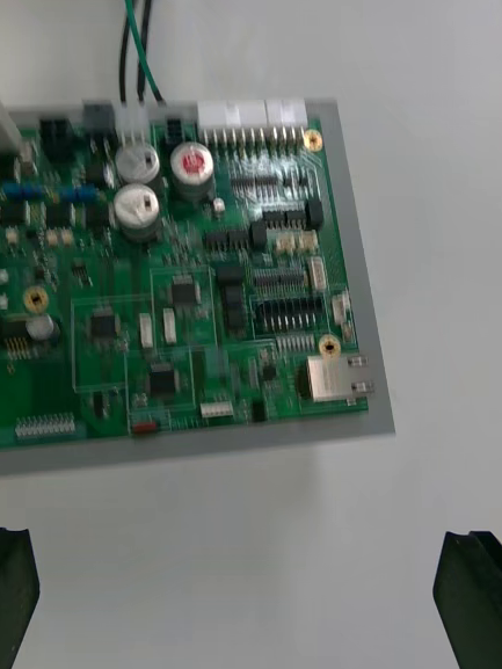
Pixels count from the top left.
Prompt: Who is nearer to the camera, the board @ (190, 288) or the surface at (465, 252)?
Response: The board @ (190, 288).

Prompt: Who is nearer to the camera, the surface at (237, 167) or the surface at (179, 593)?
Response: The surface at (237, 167).

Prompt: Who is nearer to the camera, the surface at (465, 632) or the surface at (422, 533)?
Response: The surface at (465, 632).

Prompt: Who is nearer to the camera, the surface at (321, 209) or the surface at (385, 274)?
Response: The surface at (321, 209).

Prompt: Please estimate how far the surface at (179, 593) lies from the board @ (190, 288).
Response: 0.208 metres.

